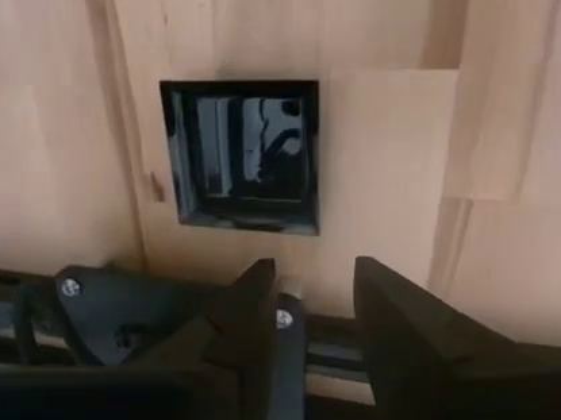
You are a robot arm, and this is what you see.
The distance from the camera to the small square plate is 17.2 cm.
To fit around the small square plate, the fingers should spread 5.9 cm.
